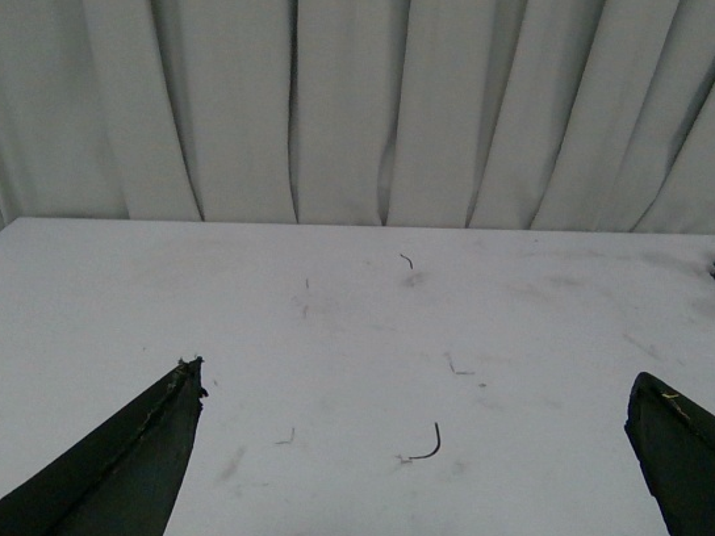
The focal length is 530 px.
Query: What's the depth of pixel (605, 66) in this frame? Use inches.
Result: 21.5 inches.
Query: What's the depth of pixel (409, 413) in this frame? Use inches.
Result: 16.8 inches.
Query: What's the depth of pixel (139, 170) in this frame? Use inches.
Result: 25.0 inches.
